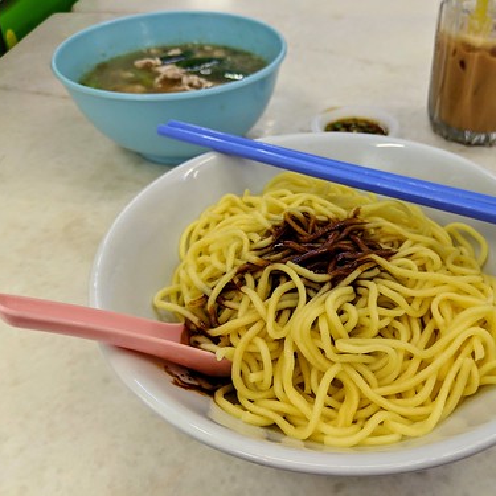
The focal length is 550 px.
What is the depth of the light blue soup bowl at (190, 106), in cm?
36.4
